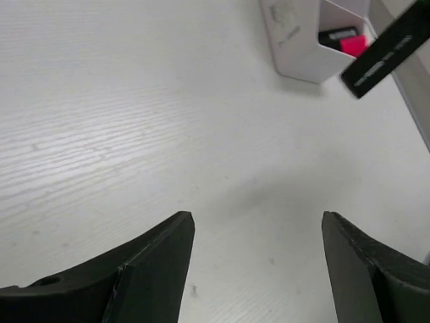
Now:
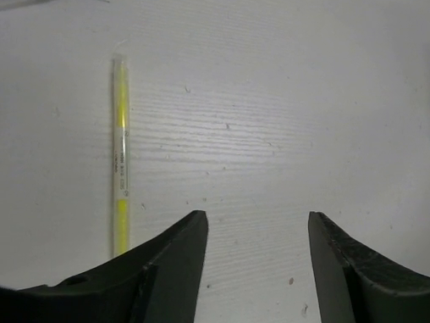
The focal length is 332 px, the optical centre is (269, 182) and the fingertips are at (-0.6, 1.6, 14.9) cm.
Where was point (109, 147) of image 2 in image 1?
out of view
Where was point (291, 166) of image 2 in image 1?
[129, 162]
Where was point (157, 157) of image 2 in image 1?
out of view
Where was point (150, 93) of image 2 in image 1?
out of view
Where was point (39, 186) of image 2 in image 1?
out of view
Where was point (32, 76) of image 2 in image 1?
out of view
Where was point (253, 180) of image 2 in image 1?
[88, 192]
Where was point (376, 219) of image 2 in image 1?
[237, 181]
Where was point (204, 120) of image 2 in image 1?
[0, 150]
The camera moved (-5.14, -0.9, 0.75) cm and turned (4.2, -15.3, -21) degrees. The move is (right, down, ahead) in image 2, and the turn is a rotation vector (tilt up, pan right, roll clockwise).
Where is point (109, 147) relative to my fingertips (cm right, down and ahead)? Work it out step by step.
Same point in image 1: out of view, so can't triangulate
Depth by eye ≈ 21.9 cm
Right of the camera = (x - centre x) * depth / focal length = (109 - 269) * 21.9 / 332 = -10.6 cm
Down from the camera = (y - centre y) * depth / focal length = (147 - 182) * 21.9 / 332 = -2.3 cm
Offset = (right, down, depth) - fingertips = (-10.6, -2.3, 21.9) - (-0.6, 1.6, 14.9) = (-10.0, -3.9, 7.0) cm
Between the fingers? no
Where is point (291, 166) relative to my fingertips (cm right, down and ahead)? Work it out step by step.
Same point in image 1: (129, 162)
Lens distortion: small
Corrected for the turn = (129, 162) rotated by (-4.2, 15.3, 21) degrees = (234, 157)
Shift in x = 234 - 291 = -57 px
Pixels from centre = 234 - 269 = -35 px
Depth = (focal length * move right - pixels from centre * move ahead) / shift = (332 * (-5.14) - (-35) * 0.75) / (-57) = (-1706.48 - (-26.25)) / (-57) = -1680.23 / (-57) = 29.5 cm
Right of the camera = (x - centre x) * depth / focal length = (291 - 269) * 29.5 / 332 = 2.0 cm
Down from the camera = (y - centre y) * depth / focal length = (166 - 182) * 29.5 / 332 = -1.4 cm
Offset = (right, down, depth) - fingertips = (2.0, -1.4, 29.5) - (-0.6, 1.6, 14.9) = (2.6, -3.0, 14.6) cm
Between the fingers? no
